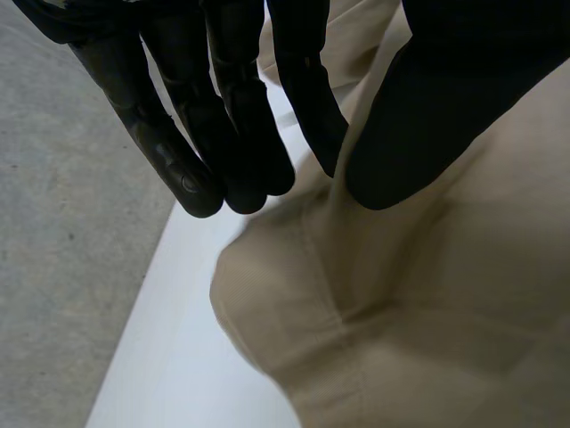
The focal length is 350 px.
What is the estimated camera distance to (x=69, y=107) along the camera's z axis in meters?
0.418

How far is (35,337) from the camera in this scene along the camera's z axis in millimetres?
390

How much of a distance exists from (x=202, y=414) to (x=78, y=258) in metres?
0.279

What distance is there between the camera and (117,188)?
446 millimetres

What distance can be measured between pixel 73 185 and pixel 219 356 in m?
0.302

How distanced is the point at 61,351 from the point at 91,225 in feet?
0.494

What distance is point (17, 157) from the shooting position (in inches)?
15.23

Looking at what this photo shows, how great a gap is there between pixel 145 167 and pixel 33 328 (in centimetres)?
22.9

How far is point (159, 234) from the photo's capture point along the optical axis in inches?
18.62

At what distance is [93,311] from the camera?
424mm

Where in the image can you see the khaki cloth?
(401, 321)

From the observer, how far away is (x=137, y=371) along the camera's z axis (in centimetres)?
35.0

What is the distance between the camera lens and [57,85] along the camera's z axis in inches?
16.22

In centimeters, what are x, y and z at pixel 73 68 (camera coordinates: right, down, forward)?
(-26.0, -18.2, 42.5)

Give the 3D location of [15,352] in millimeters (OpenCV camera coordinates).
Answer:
(-296, 149, 380)
